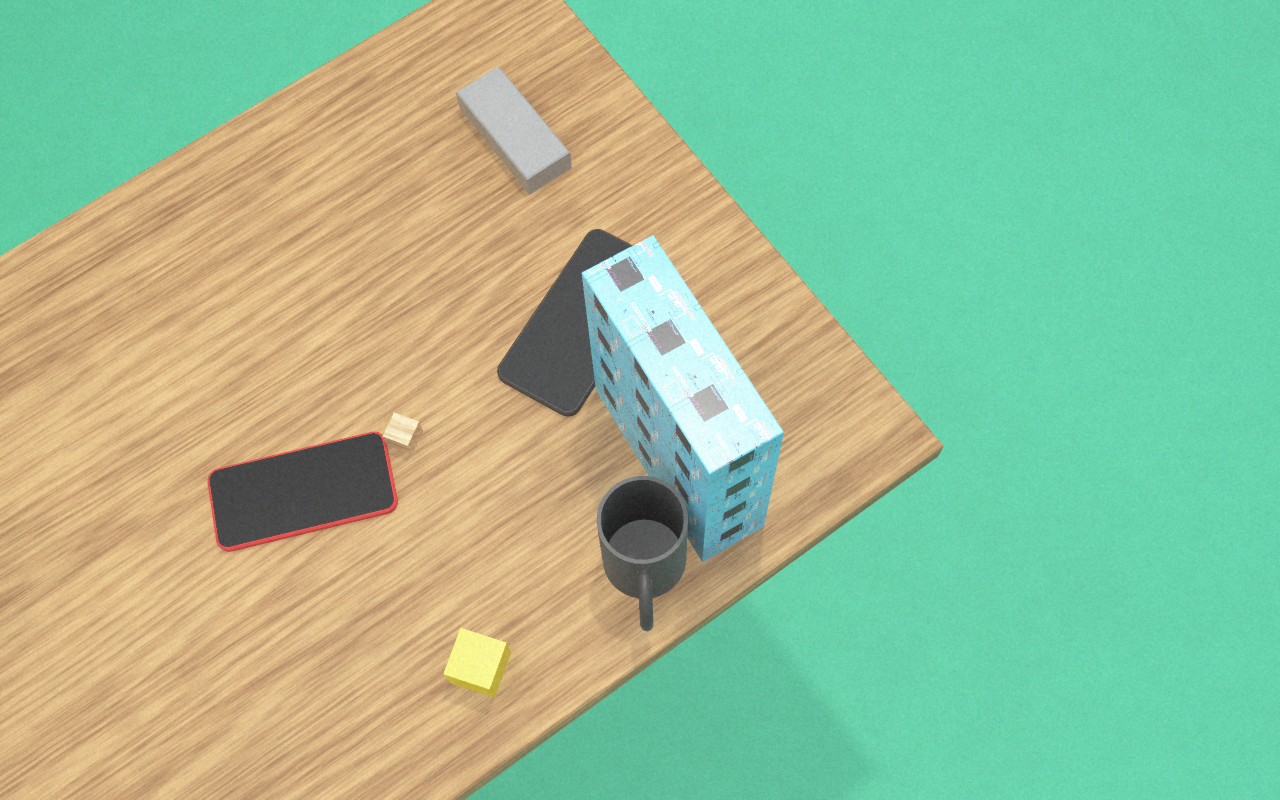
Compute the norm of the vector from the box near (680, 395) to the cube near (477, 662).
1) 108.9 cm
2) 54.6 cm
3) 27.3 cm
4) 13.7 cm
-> 3
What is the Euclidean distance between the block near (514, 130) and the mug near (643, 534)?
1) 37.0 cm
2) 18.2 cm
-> 1
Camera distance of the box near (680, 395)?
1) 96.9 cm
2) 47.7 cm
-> 1
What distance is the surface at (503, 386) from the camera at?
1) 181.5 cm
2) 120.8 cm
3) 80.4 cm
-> 2
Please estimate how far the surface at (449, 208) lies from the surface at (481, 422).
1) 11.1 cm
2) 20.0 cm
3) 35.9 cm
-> 2
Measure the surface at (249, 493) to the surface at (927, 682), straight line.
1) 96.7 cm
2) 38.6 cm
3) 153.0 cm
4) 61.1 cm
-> 1
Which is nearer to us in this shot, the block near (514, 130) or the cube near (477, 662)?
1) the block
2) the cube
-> 2
